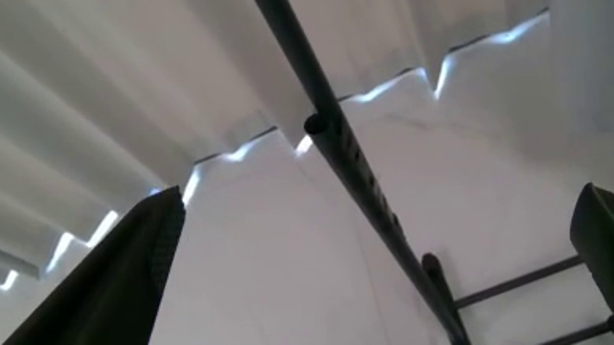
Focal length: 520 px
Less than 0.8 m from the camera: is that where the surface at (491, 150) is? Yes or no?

No.

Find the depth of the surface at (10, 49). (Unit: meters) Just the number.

1.13

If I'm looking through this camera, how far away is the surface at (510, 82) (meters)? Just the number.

1.33

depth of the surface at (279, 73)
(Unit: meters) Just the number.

1.35

